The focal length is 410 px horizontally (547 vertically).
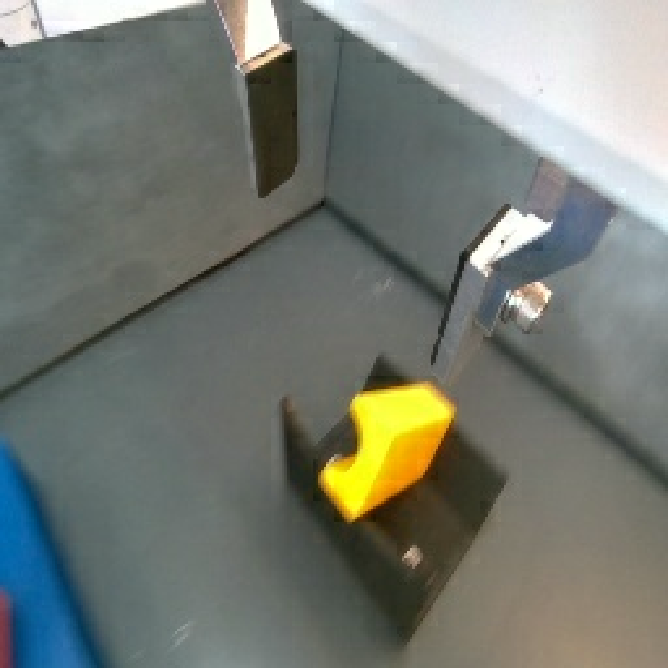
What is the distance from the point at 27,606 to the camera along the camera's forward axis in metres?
0.216

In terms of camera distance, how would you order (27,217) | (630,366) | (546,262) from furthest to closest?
(27,217), (630,366), (546,262)

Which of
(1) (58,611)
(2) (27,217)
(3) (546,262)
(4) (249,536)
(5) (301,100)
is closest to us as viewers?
(3) (546,262)

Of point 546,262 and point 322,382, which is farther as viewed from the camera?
point 322,382

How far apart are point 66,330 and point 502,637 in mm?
400

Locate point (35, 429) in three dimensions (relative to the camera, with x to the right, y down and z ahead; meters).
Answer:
(-0.242, 0.058, 0.337)

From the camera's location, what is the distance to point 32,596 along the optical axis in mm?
219

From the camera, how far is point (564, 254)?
0.093 meters

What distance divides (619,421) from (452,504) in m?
0.163

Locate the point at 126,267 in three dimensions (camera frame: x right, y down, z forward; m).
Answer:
(-0.198, -0.051, 0.402)

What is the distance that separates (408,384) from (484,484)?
78mm

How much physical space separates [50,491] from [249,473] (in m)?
0.150

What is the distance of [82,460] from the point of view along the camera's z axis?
32.2 cm

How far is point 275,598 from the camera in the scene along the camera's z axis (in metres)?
0.269

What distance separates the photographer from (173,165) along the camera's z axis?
431mm

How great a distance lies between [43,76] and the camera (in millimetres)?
375

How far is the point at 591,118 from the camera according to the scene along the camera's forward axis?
6.2 cm

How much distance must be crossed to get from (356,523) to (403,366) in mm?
164

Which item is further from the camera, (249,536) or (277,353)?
(277,353)

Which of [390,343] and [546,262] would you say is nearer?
[546,262]

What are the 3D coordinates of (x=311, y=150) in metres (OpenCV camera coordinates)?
(-0.018, -0.178, 0.519)

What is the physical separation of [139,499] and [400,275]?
0.307 m

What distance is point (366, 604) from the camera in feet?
0.882
